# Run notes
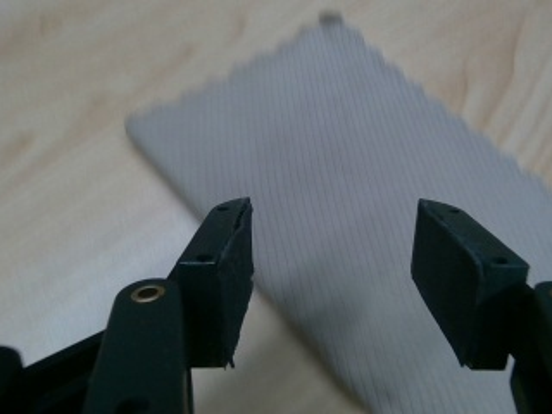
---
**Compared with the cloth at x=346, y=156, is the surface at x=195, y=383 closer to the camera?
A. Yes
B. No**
A

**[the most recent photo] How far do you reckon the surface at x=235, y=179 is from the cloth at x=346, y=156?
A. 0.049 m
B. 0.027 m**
A

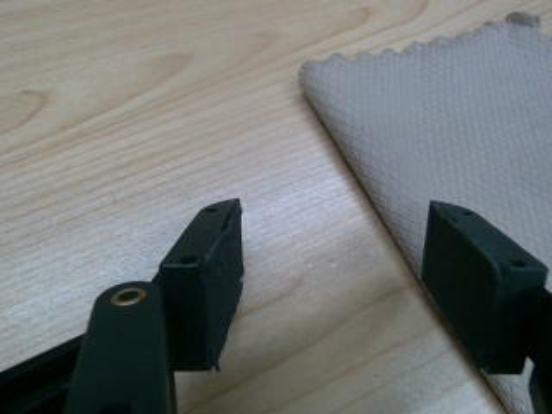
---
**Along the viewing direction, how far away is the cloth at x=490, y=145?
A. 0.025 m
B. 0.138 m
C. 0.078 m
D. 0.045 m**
B

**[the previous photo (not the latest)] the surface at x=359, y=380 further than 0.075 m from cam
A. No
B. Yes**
B

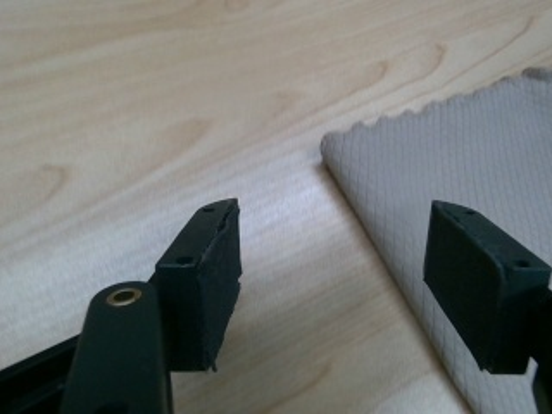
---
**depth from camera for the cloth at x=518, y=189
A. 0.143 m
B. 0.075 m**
A

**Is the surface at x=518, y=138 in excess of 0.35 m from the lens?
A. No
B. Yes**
A

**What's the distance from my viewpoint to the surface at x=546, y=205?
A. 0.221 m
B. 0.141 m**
B

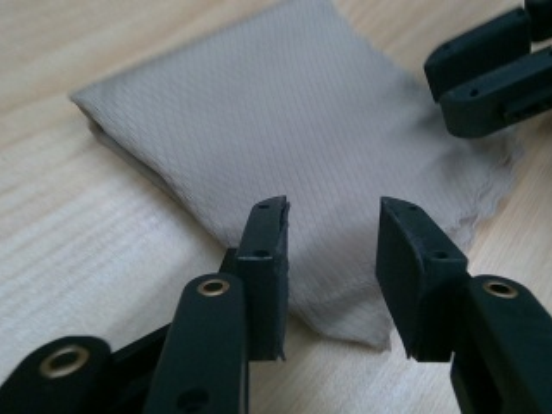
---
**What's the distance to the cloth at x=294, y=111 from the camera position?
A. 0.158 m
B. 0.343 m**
A

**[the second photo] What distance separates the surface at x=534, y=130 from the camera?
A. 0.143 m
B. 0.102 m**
A

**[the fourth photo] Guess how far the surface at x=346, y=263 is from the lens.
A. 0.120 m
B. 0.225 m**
A

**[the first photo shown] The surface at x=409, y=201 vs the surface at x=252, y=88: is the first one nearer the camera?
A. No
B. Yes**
B

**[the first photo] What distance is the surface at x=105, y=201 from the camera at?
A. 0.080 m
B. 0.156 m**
B

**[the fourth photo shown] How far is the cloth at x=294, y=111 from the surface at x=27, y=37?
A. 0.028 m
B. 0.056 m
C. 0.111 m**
C

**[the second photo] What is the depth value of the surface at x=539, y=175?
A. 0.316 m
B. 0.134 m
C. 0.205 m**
B

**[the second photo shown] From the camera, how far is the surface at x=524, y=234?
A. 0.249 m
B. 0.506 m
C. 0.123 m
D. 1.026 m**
C

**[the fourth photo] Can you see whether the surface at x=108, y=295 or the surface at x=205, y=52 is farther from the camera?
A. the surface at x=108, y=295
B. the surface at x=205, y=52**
B

